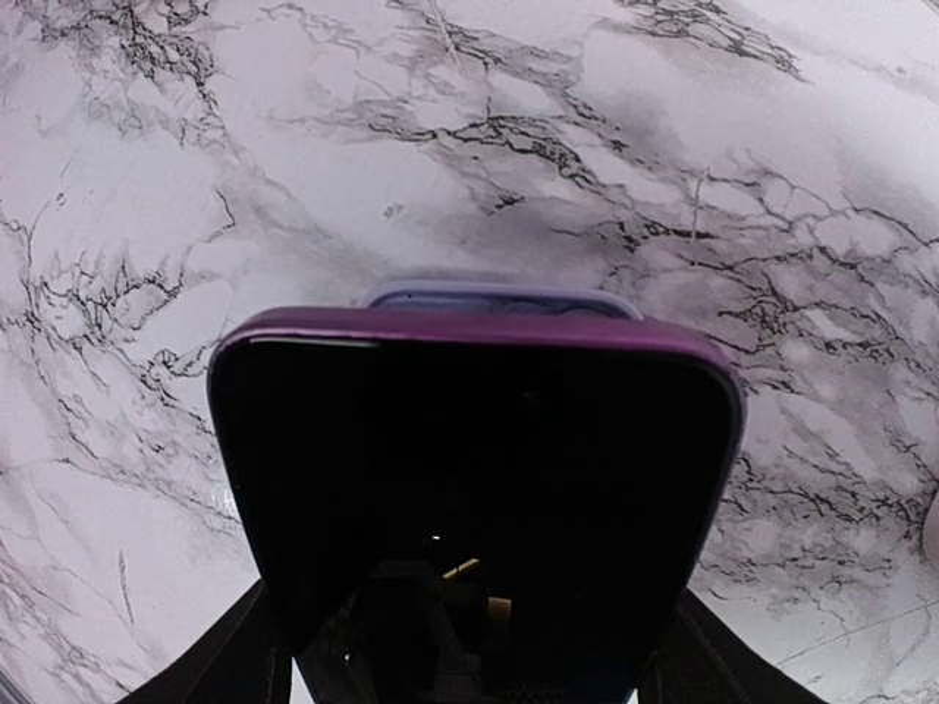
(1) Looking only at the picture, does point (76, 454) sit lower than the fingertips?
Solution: no
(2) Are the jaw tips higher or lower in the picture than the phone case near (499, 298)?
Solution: lower
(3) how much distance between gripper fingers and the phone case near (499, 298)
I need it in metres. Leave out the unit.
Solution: 0.076
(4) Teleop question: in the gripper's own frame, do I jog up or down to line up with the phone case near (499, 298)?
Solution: up
